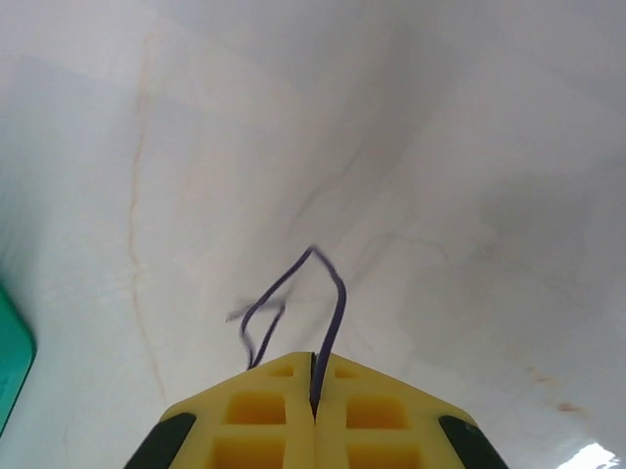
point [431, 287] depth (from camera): 127 mm
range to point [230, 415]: 66 mm
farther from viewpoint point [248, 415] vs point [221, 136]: Point [221, 136]
